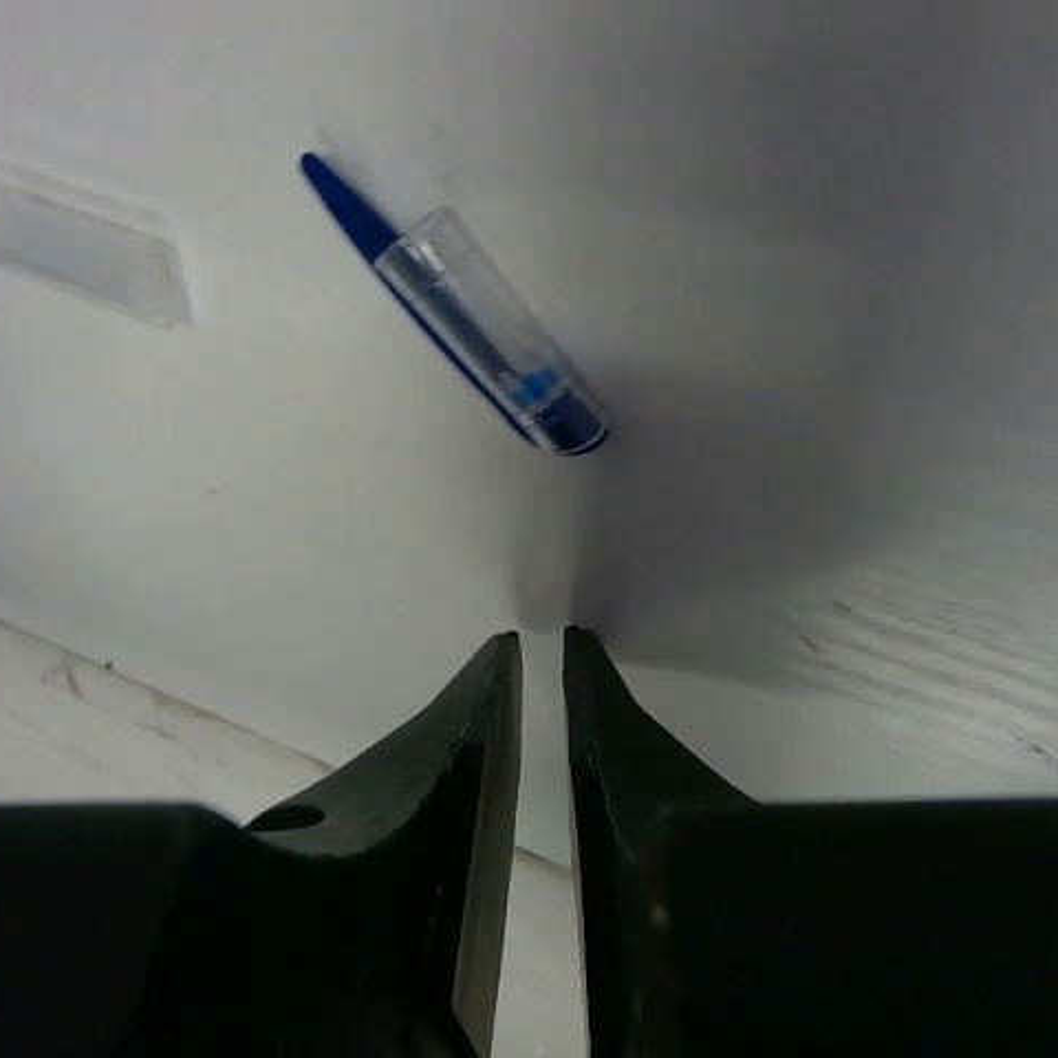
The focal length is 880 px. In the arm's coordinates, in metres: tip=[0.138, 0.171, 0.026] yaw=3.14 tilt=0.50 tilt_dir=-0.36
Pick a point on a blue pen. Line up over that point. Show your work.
Blue pen: at (433, 265)
Where the gripper would land: (554, 630)
Error right in the image: about -0.012 m
Error up in the image: about 0.066 m
Image right, in the arm's axes = (cos(yaw), sin(yaw)) = (cos(3.14), sin(3.14)) = (-1.000, 0.002)
Image up, in the arm's axes = (-sin(yaw), cos(yaw)) = (-0.002, -1.000)
Move = error right * image right + error up * image up = -0.012 * (-1.000, 0.002) + 0.066 * (-0.002, -1.000) = (0.012, -0.066) m
Goal = tip + move = (0.138, 0.171) + (0.012, -0.066) = (0.150, 0.105) m
Distance to move = sqrt(0.012^2 + (-0.066)^2) = 0.067 m
Already lined up (within 0.02 m)? 0.067 >= 0.02, so no
